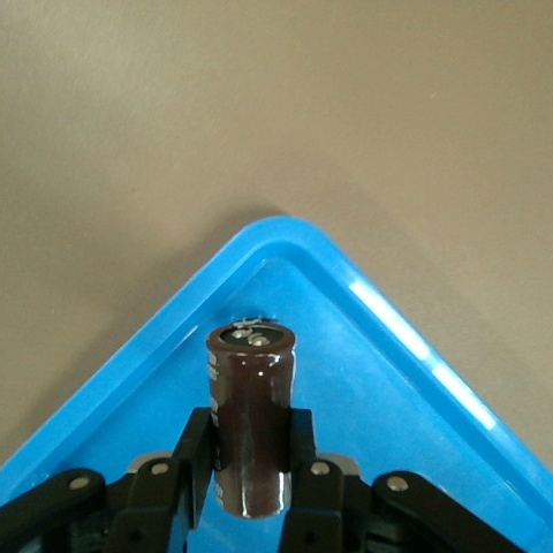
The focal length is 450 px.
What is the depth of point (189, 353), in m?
0.280
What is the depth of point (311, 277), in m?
0.275
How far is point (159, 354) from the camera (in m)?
0.261
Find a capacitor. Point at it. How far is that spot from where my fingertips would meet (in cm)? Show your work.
Where the fingertips would meet: at (250, 450), depth ≈ 16.4 cm
Capacitor: at (250, 351), depth ≈ 14.0 cm
Forward = object depth - fingertip depth = 14.0 - 16.4 = -2.4 cm
Right of the fingertips ≈ 0.1 cm
Down from the fingertips ≈ -4.0 cm
Distance = √(forward² + right² + down²) = √((-2.4)² + 0.1² + (-4.0)²) = 4.7 cm
